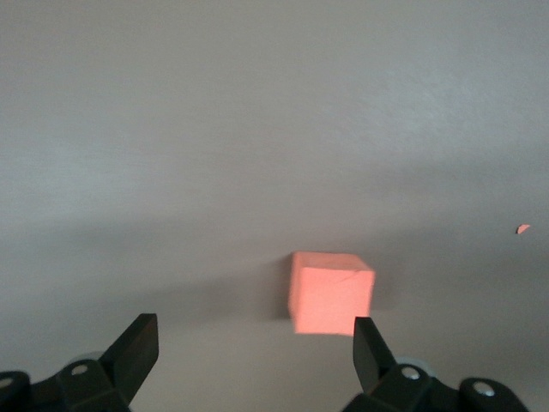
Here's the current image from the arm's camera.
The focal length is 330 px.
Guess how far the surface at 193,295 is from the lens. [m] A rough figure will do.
0.34
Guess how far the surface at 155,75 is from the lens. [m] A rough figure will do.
0.31
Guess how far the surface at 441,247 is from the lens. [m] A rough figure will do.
0.34
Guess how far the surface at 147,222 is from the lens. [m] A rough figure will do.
0.33
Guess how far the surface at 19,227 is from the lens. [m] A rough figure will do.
0.33
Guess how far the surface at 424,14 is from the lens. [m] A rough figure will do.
0.32
